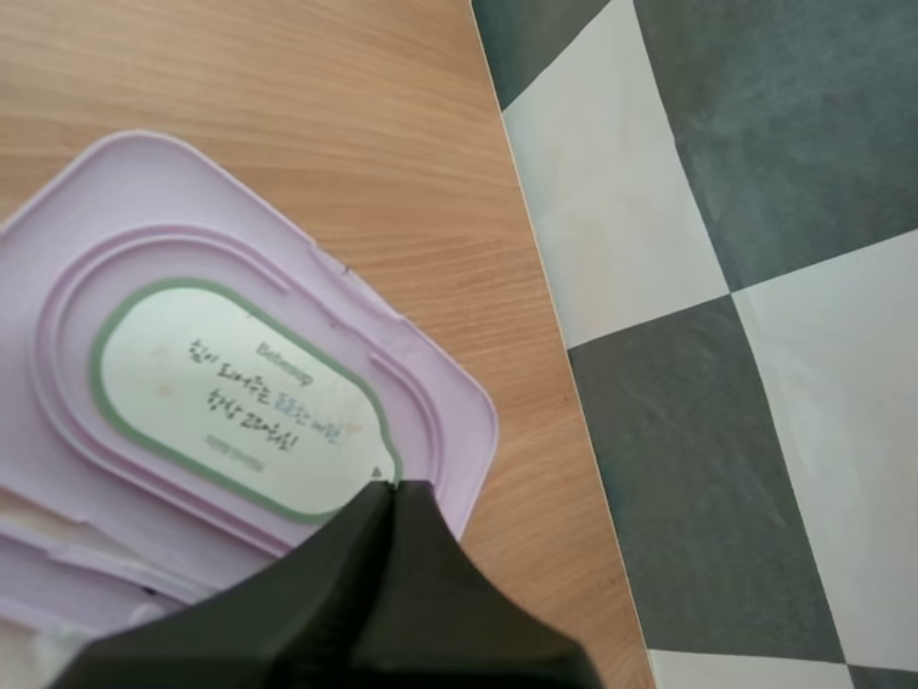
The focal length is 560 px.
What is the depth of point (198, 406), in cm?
17.1
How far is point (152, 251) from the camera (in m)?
0.175
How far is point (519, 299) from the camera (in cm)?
27.5
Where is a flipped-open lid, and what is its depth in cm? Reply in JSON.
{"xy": [230, 401], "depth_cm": 17.7}
